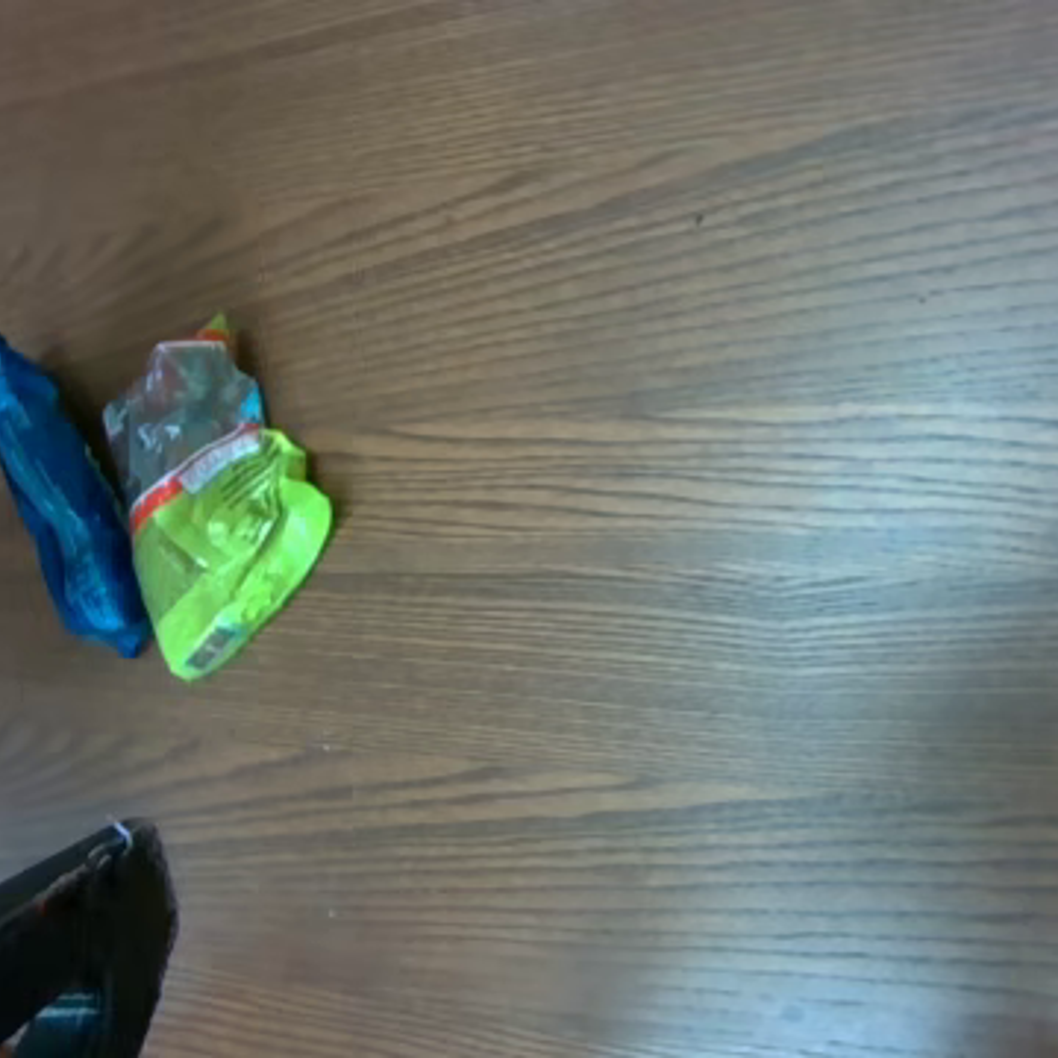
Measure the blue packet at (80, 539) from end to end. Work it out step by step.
True size: about 18.8 cm
Edge pixels: (1, 335), (124, 653)
Size in pixels = sqrt((124 - 1)^2 + (653 - 335)^2) = 341 px
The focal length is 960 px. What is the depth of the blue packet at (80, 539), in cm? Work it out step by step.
Distance = focal length * true size / size in pixels = 960 * 18.8 / 341 = 52.9 cm
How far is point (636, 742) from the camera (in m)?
0.43
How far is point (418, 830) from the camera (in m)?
0.47
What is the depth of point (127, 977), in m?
0.09
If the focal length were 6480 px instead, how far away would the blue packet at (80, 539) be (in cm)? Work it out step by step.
Distance = focal length * true size / size in pixels = 6480 * 18.8 / 341 = 357.3 cm
